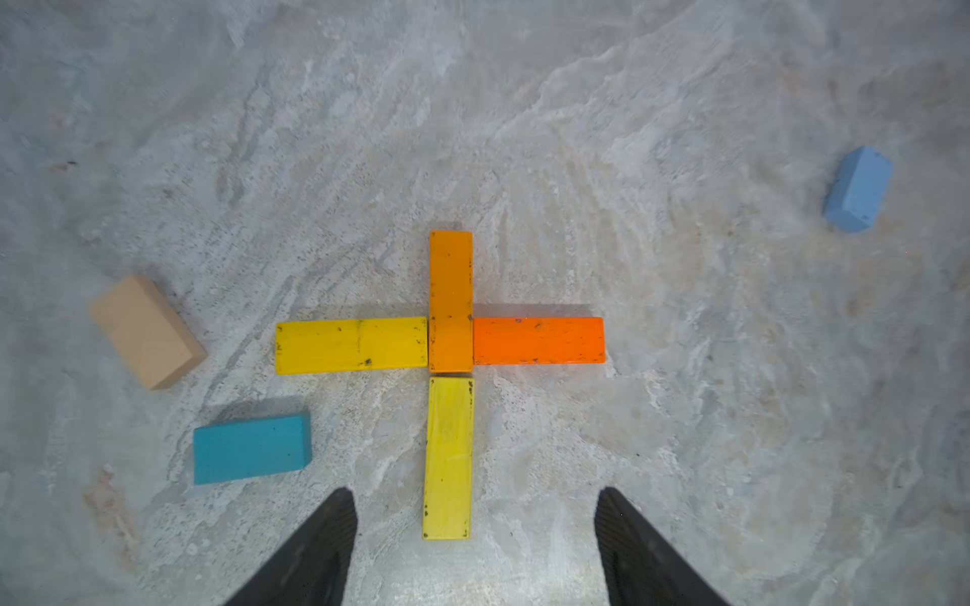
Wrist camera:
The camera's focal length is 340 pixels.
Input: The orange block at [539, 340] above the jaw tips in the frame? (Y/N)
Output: Y.
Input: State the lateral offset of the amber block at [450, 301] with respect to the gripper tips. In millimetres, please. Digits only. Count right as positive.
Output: -18
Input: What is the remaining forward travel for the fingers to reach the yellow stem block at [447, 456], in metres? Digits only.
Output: 0.083
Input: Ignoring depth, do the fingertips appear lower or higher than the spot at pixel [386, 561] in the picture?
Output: Higher.
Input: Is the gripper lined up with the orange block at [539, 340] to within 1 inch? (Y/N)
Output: N.
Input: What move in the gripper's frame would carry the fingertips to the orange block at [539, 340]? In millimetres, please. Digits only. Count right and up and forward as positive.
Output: 40, -30, 125
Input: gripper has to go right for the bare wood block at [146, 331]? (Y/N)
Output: N.
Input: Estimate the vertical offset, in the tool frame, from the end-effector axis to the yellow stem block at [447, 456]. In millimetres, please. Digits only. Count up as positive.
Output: -80
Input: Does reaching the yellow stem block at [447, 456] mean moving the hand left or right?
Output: left
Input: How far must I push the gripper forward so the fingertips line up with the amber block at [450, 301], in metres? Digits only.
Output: 0.132
